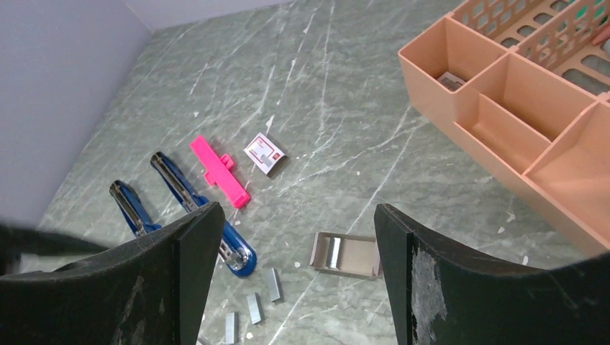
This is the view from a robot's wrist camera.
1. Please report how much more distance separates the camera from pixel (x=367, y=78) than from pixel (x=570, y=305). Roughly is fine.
Around 40 cm
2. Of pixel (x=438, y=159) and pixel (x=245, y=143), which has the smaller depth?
Pixel (x=438, y=159)
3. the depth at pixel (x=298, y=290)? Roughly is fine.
Around 35 cm
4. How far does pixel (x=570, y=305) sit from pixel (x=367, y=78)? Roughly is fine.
Around 43 cm
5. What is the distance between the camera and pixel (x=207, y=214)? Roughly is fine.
Around 13 cm
